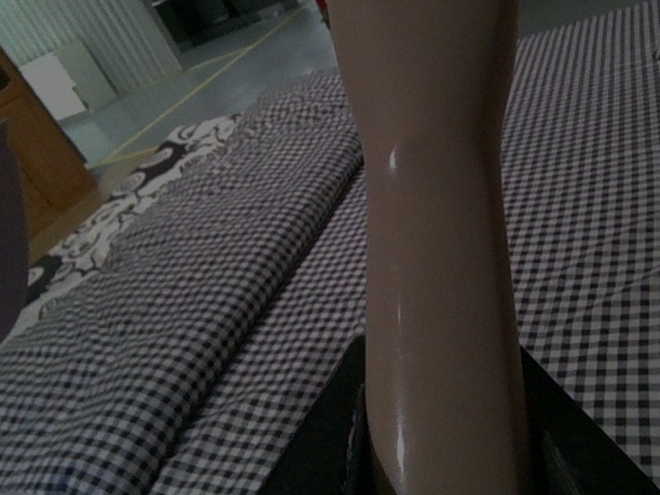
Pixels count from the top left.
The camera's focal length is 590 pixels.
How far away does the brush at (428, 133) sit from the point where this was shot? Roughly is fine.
9 cm
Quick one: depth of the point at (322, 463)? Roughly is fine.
7 cm
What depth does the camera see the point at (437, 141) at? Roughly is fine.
9 cm
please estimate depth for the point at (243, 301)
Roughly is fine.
97 cm
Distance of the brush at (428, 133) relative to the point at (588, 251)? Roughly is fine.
75 cm
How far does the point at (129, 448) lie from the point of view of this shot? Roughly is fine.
78 cm
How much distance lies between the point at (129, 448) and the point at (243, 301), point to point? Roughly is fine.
28 cm
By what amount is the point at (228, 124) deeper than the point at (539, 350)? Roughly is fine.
132 cm
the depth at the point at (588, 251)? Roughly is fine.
77 cm
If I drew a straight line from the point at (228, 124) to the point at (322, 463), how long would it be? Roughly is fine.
200 cm
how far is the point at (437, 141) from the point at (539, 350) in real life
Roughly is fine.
63 cm
